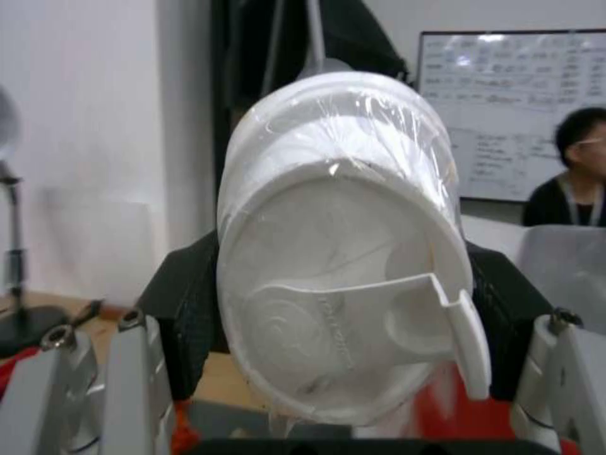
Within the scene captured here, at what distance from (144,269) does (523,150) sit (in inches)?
97.42

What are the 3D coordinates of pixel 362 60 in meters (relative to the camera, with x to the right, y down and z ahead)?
(0.222, -0.471, 1.145)

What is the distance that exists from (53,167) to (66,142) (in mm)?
67

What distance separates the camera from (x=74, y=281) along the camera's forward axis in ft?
2.702

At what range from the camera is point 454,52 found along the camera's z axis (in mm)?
2119

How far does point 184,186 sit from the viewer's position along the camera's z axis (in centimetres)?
81.2

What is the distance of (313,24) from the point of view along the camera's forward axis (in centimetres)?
104.2

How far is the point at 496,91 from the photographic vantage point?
2120mm

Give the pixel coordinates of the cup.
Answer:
(341, 253)

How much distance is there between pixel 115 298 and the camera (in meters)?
0.772

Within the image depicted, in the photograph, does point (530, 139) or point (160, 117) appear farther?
point (530, 139)

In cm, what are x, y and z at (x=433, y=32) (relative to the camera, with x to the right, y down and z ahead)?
(92.1, -103.1, 213.9)

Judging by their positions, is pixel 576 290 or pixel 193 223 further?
pixel 193 223

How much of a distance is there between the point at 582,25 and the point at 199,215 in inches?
107.19

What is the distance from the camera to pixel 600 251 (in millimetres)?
304

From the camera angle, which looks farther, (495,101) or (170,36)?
(495,101)

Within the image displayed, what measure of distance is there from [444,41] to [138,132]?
2.122m

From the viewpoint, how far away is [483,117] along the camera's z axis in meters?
2.159
